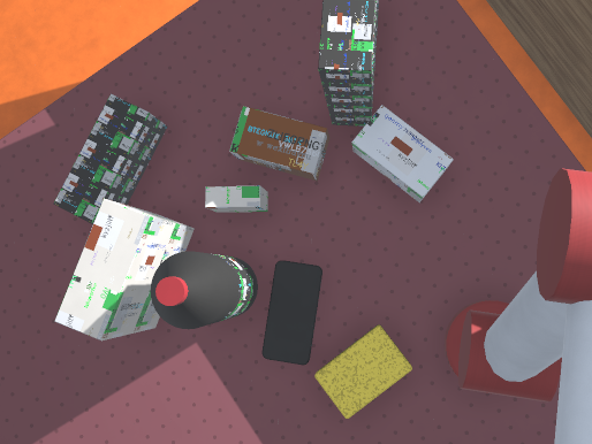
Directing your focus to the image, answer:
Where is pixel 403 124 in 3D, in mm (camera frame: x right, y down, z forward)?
(144, -130, 992)

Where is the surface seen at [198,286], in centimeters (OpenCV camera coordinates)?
(-10.4, 7.0, 80.2)

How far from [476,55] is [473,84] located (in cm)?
4.3

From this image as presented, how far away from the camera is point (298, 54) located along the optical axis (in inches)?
42.93

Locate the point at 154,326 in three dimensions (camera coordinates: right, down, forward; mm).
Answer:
(-202, 149, 1074)

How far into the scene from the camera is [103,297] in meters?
0.869

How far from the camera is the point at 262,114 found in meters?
1.014

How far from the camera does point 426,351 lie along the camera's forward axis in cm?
104.1

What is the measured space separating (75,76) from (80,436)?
1.182 metres

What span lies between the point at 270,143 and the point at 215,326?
276 millimetres

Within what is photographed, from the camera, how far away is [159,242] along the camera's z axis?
94.2 cm

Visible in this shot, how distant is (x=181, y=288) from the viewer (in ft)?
2.514

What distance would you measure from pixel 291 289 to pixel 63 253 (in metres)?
0.343

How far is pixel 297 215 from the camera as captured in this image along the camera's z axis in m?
1.073

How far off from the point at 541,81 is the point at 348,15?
1.231 meters

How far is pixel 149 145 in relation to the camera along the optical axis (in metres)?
1.067

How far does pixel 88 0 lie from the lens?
200.4 centimetres

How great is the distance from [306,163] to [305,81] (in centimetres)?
15.3
